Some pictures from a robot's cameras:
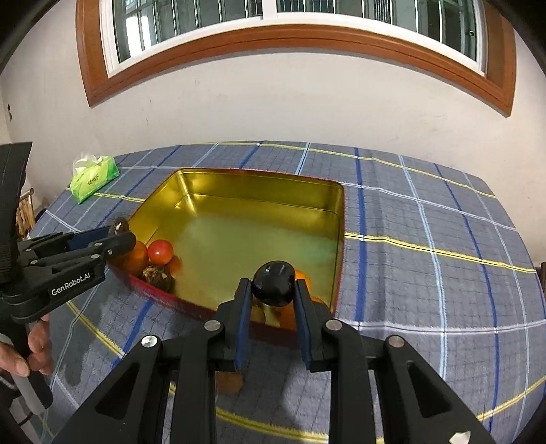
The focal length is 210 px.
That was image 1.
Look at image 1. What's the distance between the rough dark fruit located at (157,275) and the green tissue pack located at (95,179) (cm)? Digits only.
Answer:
38.7
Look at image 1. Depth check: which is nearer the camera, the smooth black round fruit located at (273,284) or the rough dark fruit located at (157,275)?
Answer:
smooth black round fruit
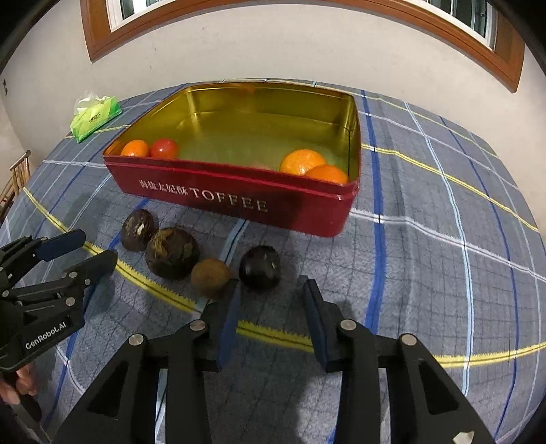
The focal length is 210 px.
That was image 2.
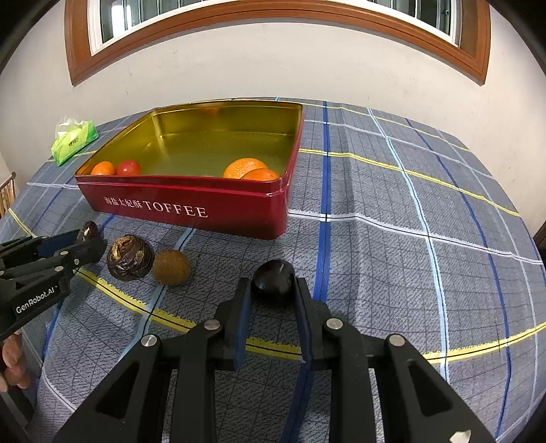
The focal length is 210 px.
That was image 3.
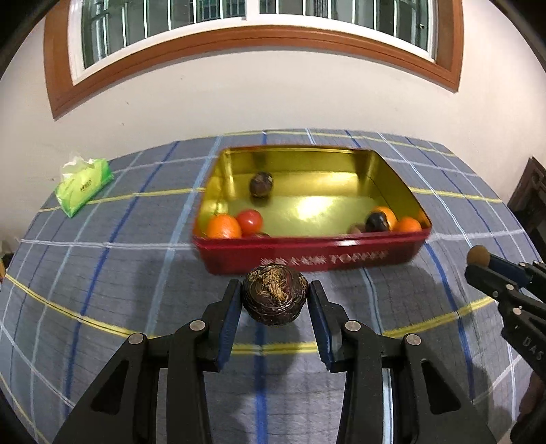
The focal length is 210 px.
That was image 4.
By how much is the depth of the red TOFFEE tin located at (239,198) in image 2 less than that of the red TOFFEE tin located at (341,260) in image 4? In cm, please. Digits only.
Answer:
4.4
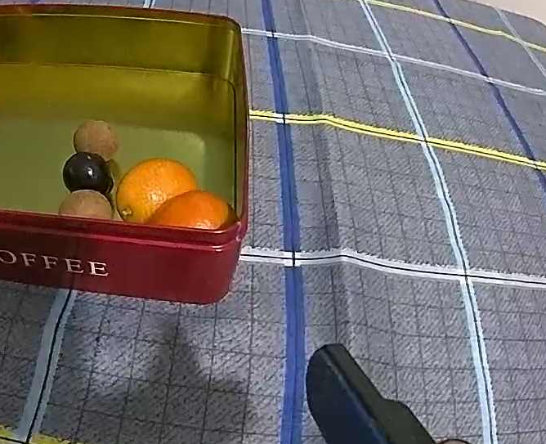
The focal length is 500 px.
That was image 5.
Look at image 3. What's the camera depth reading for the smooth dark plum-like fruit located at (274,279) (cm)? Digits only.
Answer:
11.1
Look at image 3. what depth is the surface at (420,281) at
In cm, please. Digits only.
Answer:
12.7
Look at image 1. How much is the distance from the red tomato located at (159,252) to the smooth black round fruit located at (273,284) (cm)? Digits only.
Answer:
15.7
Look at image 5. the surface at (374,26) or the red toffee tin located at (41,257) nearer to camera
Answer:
red toffee tin located at (41,257)
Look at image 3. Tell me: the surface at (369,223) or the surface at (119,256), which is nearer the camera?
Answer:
surface at (119,256)
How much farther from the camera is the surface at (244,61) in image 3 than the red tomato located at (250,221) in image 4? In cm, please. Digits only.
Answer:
22.0
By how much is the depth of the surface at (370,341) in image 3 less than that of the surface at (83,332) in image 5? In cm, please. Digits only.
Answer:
13.1
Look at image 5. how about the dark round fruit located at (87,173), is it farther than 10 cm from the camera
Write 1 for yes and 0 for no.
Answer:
1
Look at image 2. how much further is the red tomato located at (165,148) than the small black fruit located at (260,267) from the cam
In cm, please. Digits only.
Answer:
6.8
